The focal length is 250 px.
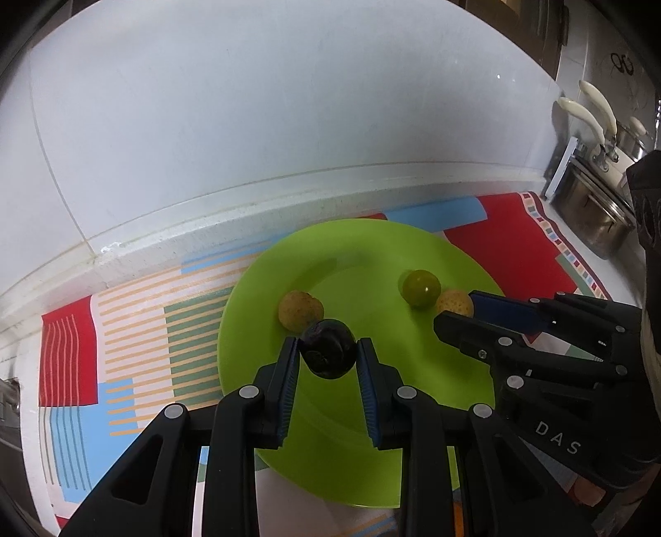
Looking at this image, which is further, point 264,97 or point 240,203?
point 240,203

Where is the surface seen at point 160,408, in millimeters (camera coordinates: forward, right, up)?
(128, -112, -86)

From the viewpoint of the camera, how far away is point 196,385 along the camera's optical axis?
0.142 meters

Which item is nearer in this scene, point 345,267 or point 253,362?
point 253,362

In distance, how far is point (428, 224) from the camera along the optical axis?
25.0 cm

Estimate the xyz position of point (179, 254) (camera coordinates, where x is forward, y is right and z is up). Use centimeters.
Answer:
(18.3, -12.2, 2.2)

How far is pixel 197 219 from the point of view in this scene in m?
0.181

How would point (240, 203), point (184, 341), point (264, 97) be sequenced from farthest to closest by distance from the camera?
1. point (240, 203)
2. point (184, 341)
3. point (264, 97)

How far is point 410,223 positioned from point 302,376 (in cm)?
18.2

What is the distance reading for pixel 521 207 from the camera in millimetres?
305

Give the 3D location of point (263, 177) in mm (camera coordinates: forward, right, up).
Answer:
(187, -51, 83)

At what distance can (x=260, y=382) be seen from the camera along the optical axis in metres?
0.085

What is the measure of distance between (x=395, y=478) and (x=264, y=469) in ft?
0.243

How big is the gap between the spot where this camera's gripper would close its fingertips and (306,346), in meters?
0.025

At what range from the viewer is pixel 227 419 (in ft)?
0.198

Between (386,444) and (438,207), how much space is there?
264 mm

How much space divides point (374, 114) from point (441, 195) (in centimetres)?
13.2

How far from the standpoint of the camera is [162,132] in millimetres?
123

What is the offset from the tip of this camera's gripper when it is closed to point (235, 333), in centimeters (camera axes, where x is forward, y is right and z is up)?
(1.9, -5.8, 0.1)

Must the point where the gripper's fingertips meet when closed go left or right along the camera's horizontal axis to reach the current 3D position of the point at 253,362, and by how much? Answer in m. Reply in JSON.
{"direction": "left", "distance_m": 0.044}

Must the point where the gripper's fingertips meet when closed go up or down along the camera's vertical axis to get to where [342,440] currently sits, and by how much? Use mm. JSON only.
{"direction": "down", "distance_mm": 54}

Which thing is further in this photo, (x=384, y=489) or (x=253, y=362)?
(x=253, y=362)

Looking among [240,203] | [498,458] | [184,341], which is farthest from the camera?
[240,203]

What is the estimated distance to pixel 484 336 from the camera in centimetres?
10.4

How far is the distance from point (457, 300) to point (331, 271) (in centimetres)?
9.8

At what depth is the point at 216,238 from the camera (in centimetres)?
19.1

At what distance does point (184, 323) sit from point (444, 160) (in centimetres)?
30.6
